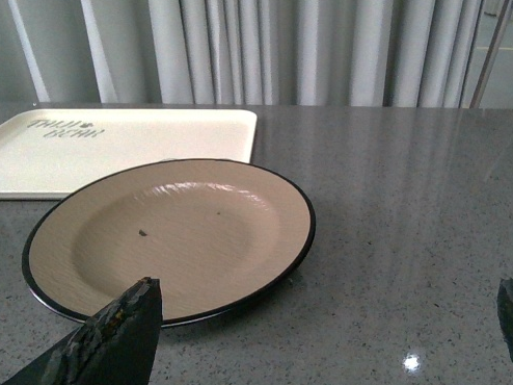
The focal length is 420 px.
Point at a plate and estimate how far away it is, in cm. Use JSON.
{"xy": [301, 216], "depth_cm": 34.3}
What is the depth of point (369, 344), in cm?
28.6
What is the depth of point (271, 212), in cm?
37.0
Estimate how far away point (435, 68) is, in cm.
71.2
